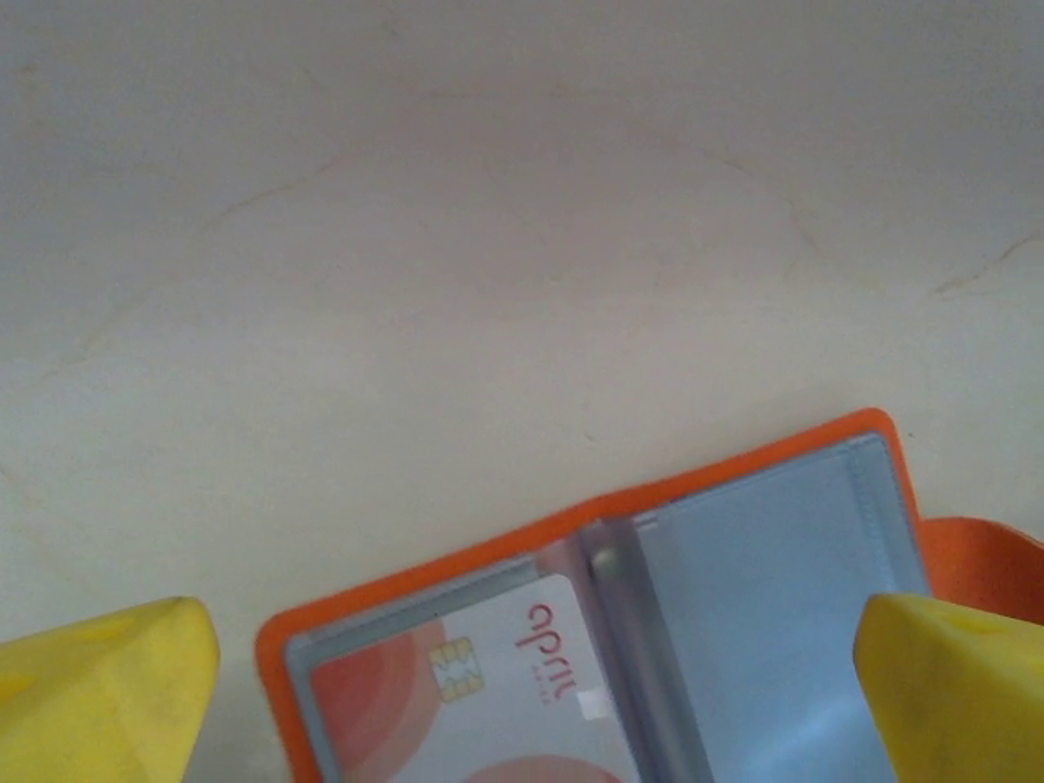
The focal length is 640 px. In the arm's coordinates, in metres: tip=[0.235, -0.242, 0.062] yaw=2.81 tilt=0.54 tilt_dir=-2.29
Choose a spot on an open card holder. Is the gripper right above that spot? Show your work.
Open card holder: at (751, 539)
Spot straight below the gripper: (494, 574)
Gap right in the picture ≈ 0.056 m
Gap up in the picture ≈ 0.004 m
Picture right, in the arm's axes = (cos(yaw), sin(yaw)) = (cos(2.81), sin(2.81)) = (-0.946, 0.326)
Picture up, in the arm's axes = (-sin(yaw), cos(yaw)) = (-0.326, -0.946)
Move = gap right × picture right + gap up × picture up = 0.056 × (-0.946, 0.326) + 0.004 × (-0.326, -0.946) = (-0.054, 0.014) m
Target = tip + move = (0.235, -0.242) + (-0.054, 0.014) = (0.181, -0.228) m
Distance to move = √((-0.054)² + 0.014²) = 0.056 m
Lined up (within 0.02 m)? 0.056 ≥ 0.02, so no
